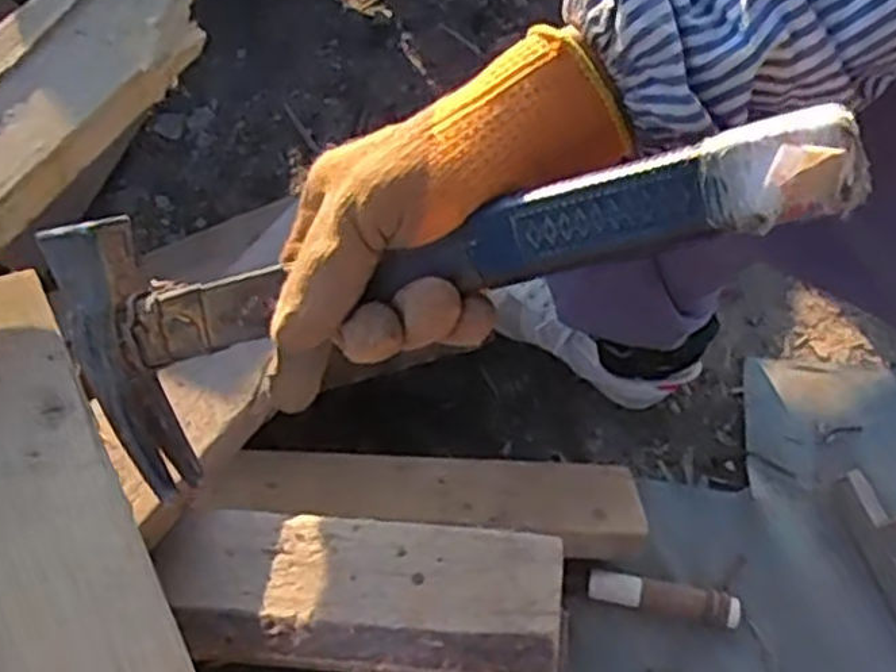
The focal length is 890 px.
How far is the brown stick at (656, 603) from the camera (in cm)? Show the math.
Edges: (587, 583), (742, 614)
True span across the view ≈ 14.2 cm
Span in the image = √((742 - 587)² + (614 - 583)²) = 158 px
Distance from the camera = focal length · true span / span in the image = 890 · 14.2 / 158 = 80.0 cm
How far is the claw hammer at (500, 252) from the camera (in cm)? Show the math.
Edges: (79, 374), (857, 124)
True span across the view ≈ 33.1 cm
Span in the image = √((857 - 79)² + (374 - 124)²) = 817 px
Distance from the camera = focal length · true span / span in the image = 890 · 33.1 / 817 = 36.1 cm
